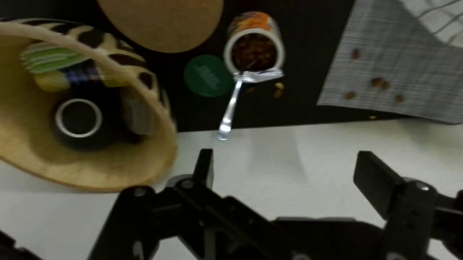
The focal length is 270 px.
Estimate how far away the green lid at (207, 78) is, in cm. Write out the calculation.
Physical size ≈ 8.4 cm
Opposite edges: (193, 58), (219, 95)
Size in the image = √((219 - 193)² + (95 - 58)²) = 45 px
Depth = focal length · physical size / size in the image = 270 · 8.4 / 45 = 50.4 cm
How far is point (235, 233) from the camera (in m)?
0.081
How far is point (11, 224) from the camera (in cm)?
48.1
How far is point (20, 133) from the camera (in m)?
0.435
